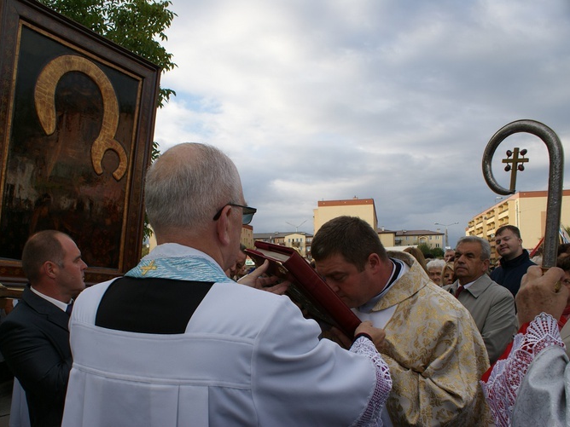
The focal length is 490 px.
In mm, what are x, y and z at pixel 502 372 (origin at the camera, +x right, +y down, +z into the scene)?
(823, 605, 1842)

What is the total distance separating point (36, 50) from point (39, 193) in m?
0.99

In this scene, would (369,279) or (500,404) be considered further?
(369,279)

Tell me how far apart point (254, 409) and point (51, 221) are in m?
2.90

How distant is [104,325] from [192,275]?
0.32 m

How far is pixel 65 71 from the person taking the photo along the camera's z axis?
3663mm

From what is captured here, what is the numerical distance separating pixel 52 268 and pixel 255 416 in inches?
93.1

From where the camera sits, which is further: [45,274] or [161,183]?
[45,274]

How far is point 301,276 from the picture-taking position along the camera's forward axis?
1.90 meters

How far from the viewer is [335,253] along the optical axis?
8.24ft

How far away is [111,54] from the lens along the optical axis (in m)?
4.06

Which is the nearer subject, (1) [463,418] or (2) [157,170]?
(2) [157,170]

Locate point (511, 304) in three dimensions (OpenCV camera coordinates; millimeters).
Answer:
(2088, 842, 4478)

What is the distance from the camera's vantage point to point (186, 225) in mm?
1621

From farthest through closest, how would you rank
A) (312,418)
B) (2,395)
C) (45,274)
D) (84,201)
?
(2,395), (84,201), (45,274), (312,418)

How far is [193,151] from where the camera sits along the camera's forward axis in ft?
5.46

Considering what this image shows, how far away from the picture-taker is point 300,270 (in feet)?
6.21

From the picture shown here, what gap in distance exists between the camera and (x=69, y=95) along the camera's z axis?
3.76 m

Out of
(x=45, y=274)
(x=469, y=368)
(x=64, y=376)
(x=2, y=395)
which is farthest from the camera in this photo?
(x=2, y=395)

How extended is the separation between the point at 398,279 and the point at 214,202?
129cm

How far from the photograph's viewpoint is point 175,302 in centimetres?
142

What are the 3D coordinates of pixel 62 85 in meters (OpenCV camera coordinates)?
(-1.66, -0.96, 3.67)

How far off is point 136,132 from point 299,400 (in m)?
3.58
